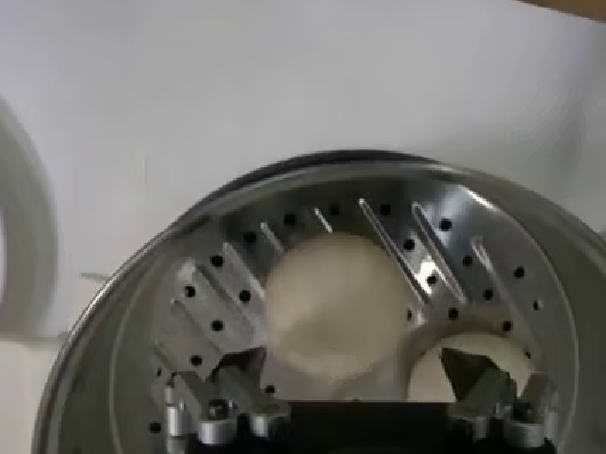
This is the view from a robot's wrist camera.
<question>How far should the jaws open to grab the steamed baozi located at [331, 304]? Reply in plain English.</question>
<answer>It's about 6.9 cm across.</answer>
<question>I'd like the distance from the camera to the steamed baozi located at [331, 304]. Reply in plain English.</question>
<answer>21.2 cm, roughly.</answer>
